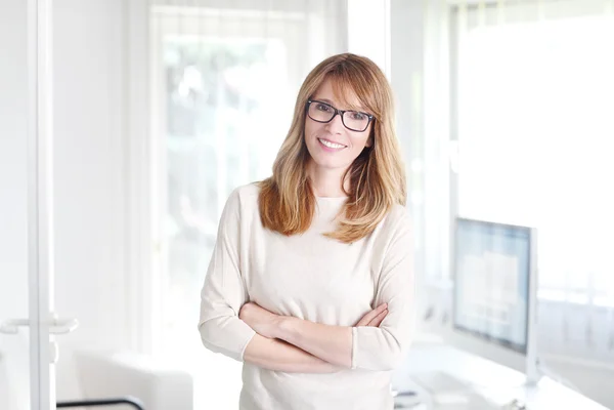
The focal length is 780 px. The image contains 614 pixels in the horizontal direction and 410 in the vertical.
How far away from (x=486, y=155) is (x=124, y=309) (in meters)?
1.22

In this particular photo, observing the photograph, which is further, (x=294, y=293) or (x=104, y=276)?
(x=104, y=276)

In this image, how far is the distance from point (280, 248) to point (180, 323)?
717mm

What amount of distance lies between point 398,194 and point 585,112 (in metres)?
0.84

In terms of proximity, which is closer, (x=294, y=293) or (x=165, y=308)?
(x=294, y=293)

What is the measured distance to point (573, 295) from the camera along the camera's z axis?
2430mm

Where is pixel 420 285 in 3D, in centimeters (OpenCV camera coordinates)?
(36, 26, 249)

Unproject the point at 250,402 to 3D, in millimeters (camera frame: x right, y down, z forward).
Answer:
(-134, 466, 1846)

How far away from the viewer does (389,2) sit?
242cm

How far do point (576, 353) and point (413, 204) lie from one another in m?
0.69

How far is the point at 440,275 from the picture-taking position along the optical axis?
8.20 feet

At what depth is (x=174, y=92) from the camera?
2.36m

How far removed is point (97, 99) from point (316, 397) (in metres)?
1.12

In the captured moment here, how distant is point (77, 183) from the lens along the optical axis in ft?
7.61

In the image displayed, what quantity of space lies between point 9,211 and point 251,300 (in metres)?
0.90

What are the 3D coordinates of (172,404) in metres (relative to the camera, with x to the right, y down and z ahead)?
(-0.41, 0.61, 2.38)

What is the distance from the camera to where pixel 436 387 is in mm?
2516

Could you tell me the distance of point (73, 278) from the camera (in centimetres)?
232

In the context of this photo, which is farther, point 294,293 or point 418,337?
point 418,337

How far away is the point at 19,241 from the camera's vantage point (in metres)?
2.31

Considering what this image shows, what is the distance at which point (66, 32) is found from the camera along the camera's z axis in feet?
7.55
